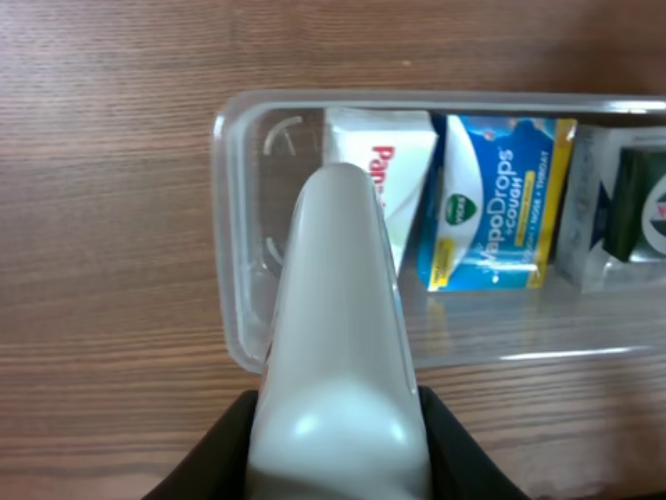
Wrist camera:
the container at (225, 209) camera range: 7.7 inches
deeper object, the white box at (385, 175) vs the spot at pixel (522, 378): the spot at pixel (522, 378)
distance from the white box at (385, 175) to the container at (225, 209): 3.1 inches
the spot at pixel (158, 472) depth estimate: 14.1 inches
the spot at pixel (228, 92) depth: 10.5 inches
